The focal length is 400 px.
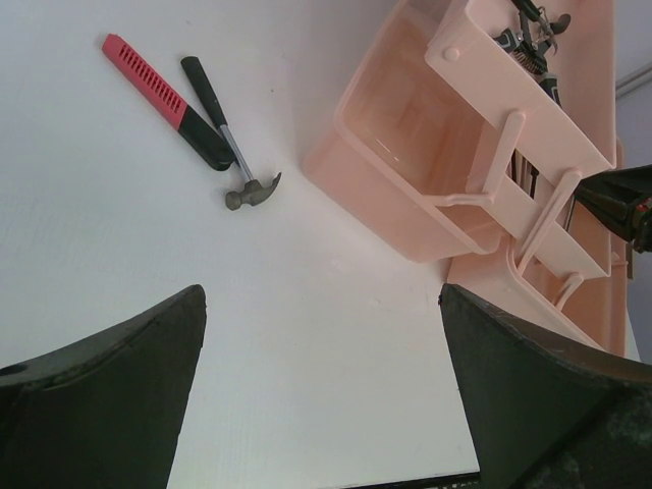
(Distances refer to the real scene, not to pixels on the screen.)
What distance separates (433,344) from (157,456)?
1.312 feet

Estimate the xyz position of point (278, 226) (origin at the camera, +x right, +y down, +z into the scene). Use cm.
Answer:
(-5.1, -1.9, 40.2)

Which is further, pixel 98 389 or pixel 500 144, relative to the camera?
pixel 500 144

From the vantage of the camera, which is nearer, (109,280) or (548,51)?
(109,280)

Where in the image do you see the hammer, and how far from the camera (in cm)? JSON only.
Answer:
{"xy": [229, 138], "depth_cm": 39.1}

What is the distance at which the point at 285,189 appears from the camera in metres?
0.420

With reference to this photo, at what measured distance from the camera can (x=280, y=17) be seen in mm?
494

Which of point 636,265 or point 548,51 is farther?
point 636,265

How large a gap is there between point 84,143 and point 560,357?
0.371 metres

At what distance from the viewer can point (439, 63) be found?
0.290 m

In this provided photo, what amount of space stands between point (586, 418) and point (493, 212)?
0.338 meters

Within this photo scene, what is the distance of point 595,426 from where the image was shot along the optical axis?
0.064 m

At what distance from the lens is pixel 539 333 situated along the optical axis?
95mm

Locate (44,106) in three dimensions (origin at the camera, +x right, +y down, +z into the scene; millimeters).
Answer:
(-233, -114, 321)

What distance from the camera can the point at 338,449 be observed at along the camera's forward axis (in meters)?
0.365

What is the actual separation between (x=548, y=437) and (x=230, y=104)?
413 mm

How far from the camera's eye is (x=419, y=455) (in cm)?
40.9

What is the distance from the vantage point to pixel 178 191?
14.14 inches
